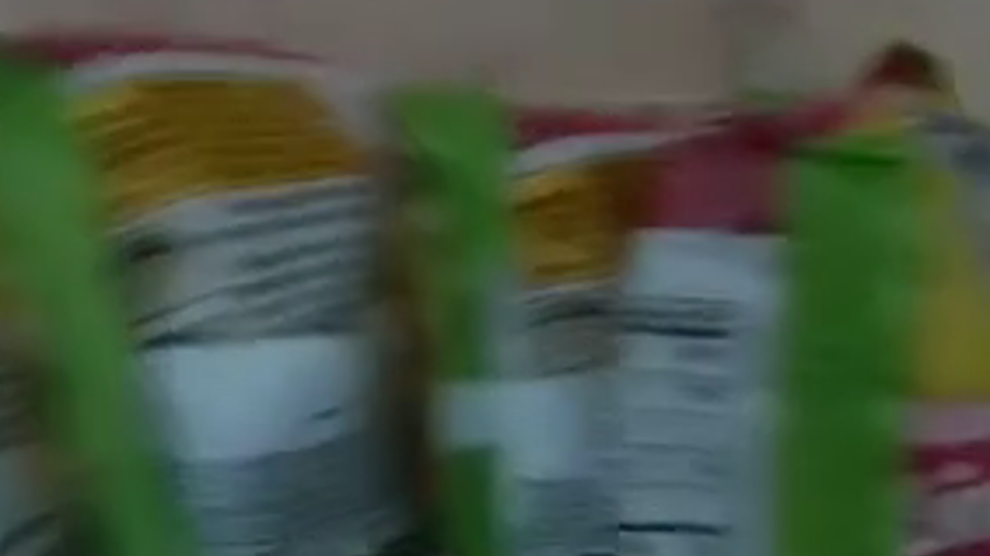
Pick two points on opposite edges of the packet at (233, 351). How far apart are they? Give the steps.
Actual span ≈ 4.4 cm
Endpoints: (48, 390), (384, 320)
Apparent span = √((384 - 48)² + (390 - 320)²) = 343 px
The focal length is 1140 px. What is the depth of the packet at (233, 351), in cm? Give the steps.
Depth = focal length · actual span / apparent span = 1140 · 4.4 / 343 = 14.6 cm
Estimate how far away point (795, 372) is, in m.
0.167
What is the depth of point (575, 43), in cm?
23.6
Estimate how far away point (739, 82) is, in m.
0.244
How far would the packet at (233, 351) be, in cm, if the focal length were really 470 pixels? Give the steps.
Depth = focal length · actual span / apparent span = 470 · 4.4 / 343 = 6.0 cm
